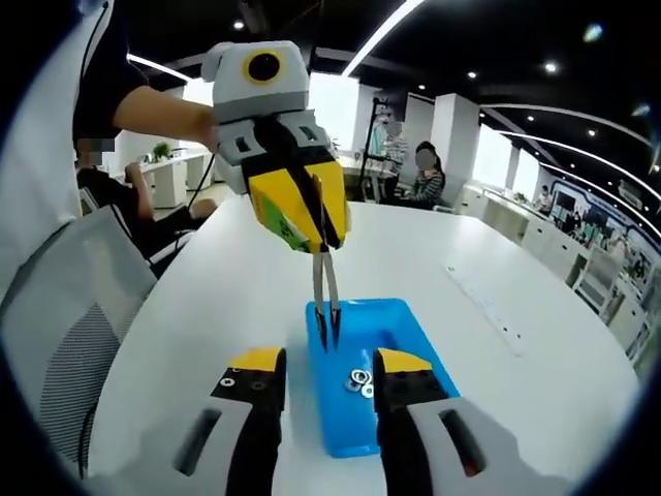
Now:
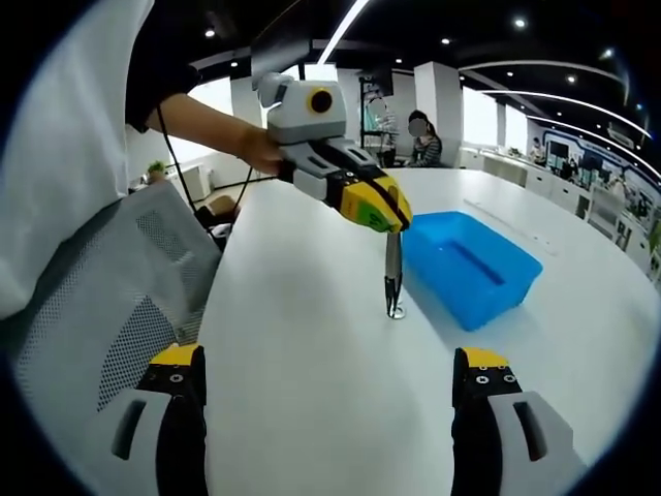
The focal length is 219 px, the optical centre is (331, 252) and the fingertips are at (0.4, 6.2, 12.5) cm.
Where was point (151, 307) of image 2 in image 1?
[98, 313]
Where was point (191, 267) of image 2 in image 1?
[128, 289]
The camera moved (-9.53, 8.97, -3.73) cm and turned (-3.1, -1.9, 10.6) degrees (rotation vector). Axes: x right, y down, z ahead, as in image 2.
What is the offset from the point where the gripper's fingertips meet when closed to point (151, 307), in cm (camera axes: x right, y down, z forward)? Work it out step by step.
Match in image 1: (98, 313)
Lens distortion: too large to triangulate
Depth by eye ≈ 17.5 cm
Right of the camera ≈ -19.9 cm
Down from the camera ≈ 6.1 cm
Offset = (right, down, depth) − fingertips = (-19.9, 6.1, 17.5) − (0.4, 6.2, 12.5) = (-20.3, -0.1, 5.0) cm
Between the fingers? no
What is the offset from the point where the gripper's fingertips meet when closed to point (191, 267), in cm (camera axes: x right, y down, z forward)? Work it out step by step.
Match in image 1: (128, 289)
Lens distortion: too large to triangulate
Depth by eye ≈ 26.5 cm
Right of the camera ≈ -19.9 cm
Down from the camera ≈ 2.1 cm
Offset = (right, down, depth) − fingertips = (-19.9, 2.1, 26.5) − (0.4, 6.2, 12.5) = (-20.3, -4.1, 14.0) cm
Between the fingers? no
